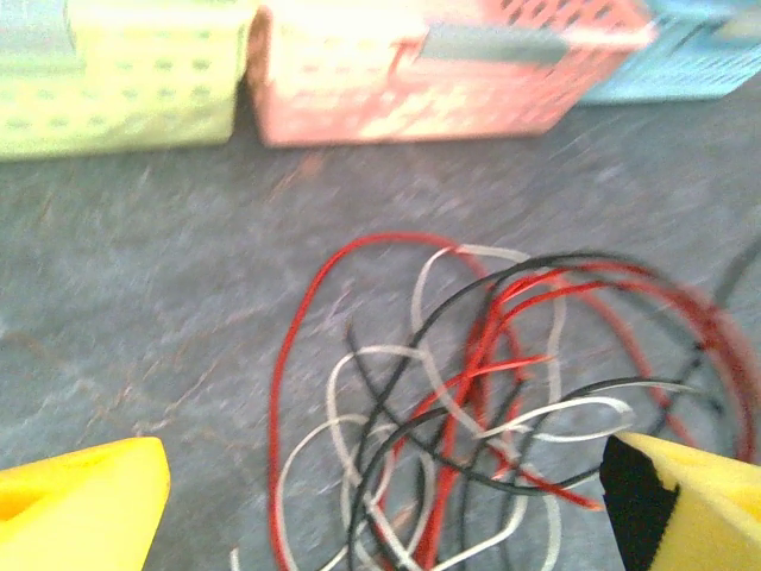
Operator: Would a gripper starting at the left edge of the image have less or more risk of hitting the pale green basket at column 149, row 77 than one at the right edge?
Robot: more
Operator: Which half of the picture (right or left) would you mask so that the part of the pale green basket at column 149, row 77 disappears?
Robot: left
